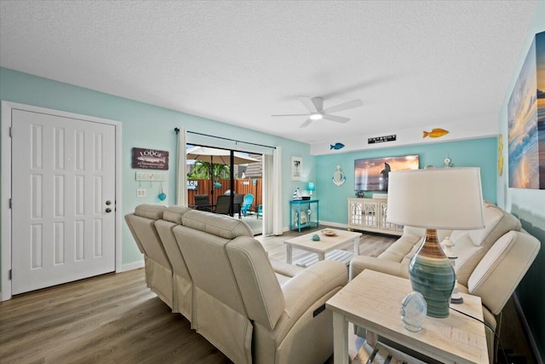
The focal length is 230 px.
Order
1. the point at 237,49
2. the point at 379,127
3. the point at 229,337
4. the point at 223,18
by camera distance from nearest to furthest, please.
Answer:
1. the point at 229,337
2. the point at 223,18
3. the point at 237,49
4. the point at 379,127

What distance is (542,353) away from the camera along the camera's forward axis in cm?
140

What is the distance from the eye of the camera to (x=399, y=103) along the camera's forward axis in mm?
3342

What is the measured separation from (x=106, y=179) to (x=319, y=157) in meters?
5.17

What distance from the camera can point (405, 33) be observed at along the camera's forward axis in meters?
1.80

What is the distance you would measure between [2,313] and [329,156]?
630 centimetres

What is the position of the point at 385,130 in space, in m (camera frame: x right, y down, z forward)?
(2.45, -1.13, 4.94)

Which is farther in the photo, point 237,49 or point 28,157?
point 28,157

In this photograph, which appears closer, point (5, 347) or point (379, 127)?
point (5, 347)

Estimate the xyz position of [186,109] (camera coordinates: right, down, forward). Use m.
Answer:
(-1.37, -1.14, 3.60)

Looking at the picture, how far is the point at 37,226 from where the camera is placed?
255 centimetres

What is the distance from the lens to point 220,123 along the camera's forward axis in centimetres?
430

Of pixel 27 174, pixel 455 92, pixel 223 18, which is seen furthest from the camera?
pixel 455 92

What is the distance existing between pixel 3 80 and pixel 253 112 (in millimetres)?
2821

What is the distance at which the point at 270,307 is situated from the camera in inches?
44.1

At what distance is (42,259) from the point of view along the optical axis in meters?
2.57

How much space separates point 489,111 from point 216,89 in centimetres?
432

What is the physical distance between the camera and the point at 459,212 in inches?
35.8

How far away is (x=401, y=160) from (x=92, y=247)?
5.84 metres

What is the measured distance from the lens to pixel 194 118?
391cm

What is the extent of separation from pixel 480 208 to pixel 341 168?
213 inches

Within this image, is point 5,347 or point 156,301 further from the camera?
point 156,301

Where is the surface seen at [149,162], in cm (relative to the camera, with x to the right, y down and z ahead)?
(-182, -29, 338)
